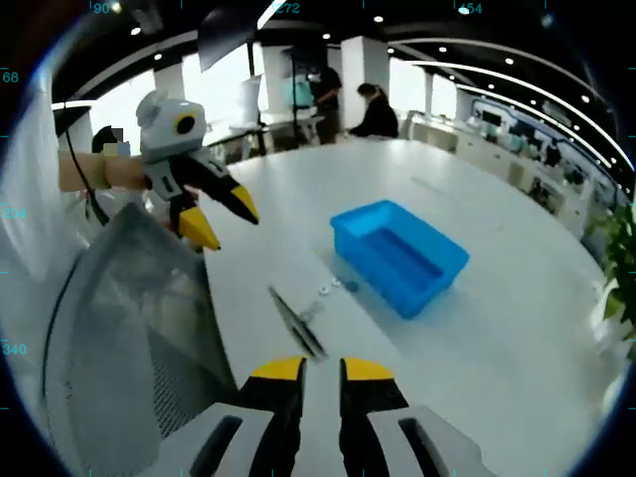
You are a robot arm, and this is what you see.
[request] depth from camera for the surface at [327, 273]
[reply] 28.9 centimeters, roughly.
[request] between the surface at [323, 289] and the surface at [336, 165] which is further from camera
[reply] Looks like the surface at [336, 165].
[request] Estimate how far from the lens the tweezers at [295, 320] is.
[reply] The depth is 23.5 centimeters.
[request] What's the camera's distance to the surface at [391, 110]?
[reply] About 162.0 centimeters.
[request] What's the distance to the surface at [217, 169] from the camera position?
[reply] Approximately 20.6 centimeters.
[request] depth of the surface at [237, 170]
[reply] Its depth is about 63.9 centimeters.
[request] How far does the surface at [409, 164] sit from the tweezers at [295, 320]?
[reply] 68.4 centimeters
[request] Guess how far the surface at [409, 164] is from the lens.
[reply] It's 66.3 centimeters away.
